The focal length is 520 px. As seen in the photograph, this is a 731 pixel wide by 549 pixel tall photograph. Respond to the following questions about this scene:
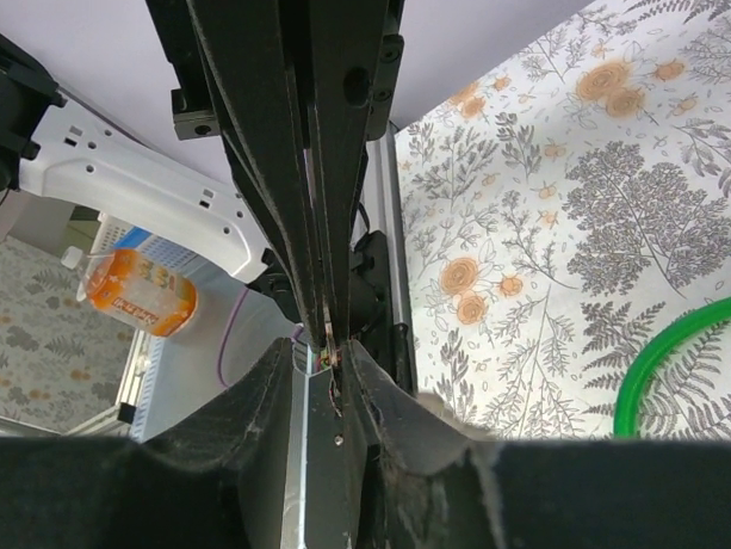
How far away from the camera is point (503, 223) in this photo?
488 mm

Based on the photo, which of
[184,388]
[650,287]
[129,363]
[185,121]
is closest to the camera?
[185,121]

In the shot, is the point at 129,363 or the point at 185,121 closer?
the point at 185,121

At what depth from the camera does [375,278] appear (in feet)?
1.803

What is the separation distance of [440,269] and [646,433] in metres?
0.231

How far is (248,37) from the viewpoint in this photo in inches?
4.75

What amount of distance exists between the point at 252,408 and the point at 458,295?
1.328 feet

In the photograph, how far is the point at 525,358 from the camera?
1.339 feet

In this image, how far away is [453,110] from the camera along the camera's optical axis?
62.2 cm

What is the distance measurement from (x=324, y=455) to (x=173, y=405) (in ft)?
1.077

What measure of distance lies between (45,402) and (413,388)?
197.0 centimetres

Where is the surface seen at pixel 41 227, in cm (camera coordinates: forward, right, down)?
(220.9, -147.2, -21.5)

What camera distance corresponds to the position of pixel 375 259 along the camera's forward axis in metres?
0.567

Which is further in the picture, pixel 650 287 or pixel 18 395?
pixel 18 395

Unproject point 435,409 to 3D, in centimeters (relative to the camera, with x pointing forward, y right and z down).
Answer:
(43.6, 5.8, 11.3)

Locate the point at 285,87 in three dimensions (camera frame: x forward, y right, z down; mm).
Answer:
(130, -20, -47)

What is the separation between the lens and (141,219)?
39.2 cm

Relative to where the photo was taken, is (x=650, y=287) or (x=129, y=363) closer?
(x=650, y=287)

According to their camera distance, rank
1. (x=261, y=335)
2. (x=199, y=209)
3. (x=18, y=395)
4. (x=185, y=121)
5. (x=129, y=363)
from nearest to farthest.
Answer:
(x=185, y=121) → (x=199, y=209) → (x=261, y=335) → (x=129, y=363) → (x=18, y=395)

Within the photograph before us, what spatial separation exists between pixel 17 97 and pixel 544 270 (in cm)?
41.6

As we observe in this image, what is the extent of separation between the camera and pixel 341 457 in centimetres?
46.9

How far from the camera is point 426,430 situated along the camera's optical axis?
3.22 inches

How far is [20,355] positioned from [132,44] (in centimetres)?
178.5
